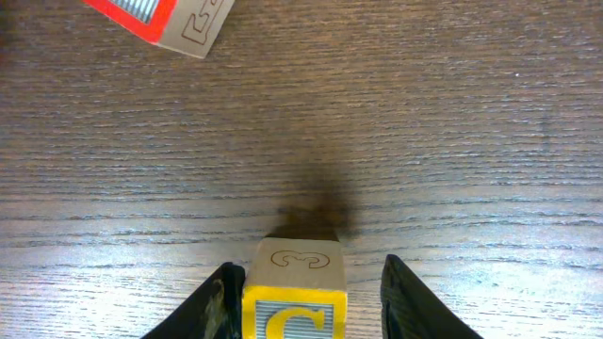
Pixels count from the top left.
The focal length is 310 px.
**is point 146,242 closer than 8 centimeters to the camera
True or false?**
False

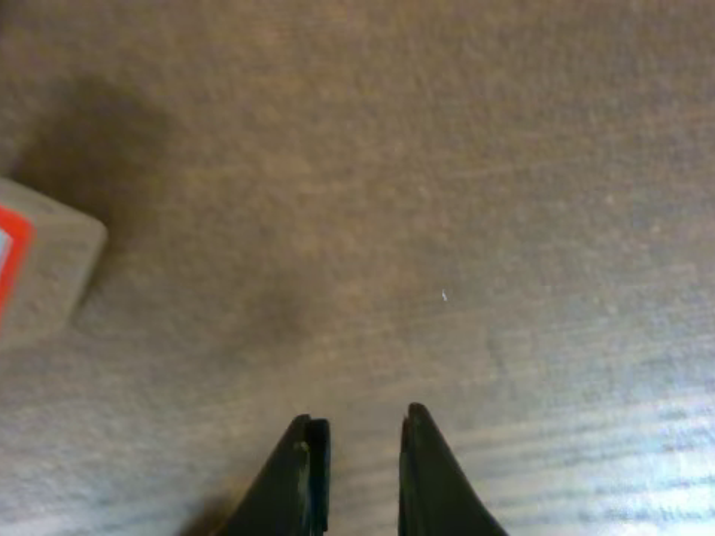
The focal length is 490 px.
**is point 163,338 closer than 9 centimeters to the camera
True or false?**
False

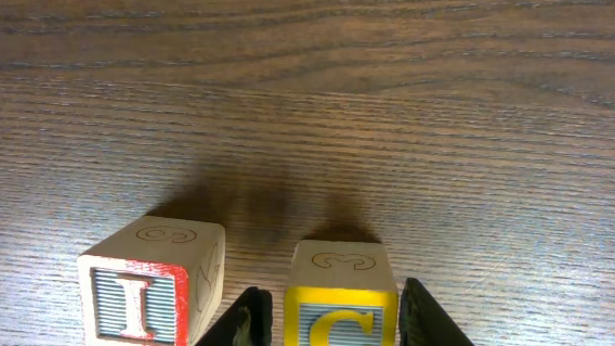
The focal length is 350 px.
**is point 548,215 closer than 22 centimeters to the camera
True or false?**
True

